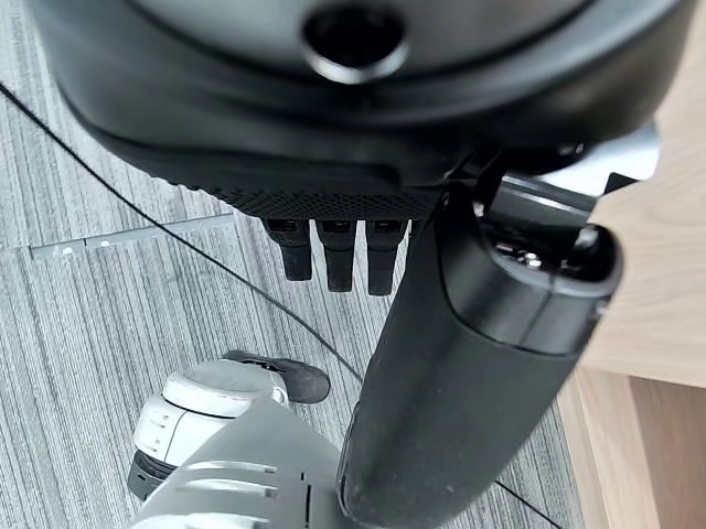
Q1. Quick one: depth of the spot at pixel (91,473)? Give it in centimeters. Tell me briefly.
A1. Roughly 51.8 centimeters.

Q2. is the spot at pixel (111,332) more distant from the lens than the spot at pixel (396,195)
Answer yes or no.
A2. Yes.

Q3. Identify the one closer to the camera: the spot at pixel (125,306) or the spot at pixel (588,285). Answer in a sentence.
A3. The spot at pixel (588,285) sits closer.

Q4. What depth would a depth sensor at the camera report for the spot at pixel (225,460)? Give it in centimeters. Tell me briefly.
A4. Roughly 17.0 centimeters from the viewpoint.

